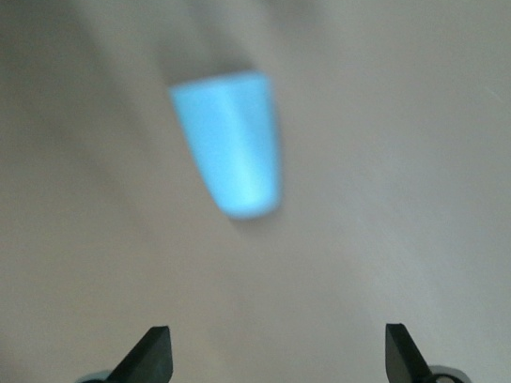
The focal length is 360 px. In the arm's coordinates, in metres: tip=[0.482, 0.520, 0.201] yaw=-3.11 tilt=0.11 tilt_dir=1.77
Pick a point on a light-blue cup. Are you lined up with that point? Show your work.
Light-blue cup: at (226, 112)
Where the gripper would land: (285, 215)
Offset right in the picture ≈ -0.040 m
Offset up in the picture ≈ 0.097 m
Picture right, in the arm's axes = (cos(yaw), sin(yaw)) = (cos(-3.11), sin(-3.11)) = (-1.000, -0.032)
Picture up, in the arm's axes = (-sin(yaw), cos(yaw)) = (0.032, -1.000)
Move = offset right · picture right + offset up · picture up = -0.040 · (-1.000, -0.032) + 0.097 · (0.032, -1.000) = (0.043, -0.096) m
Target = tip + move = (0.482, 0.520) + (0.043, -0.096) = (0.525, 0.424) m
Distance to move = √(0.043² + (-0.096)²) = 0.105 m
Lined up (within 0.02 m)? 0.105 ≥ 0.02, so no
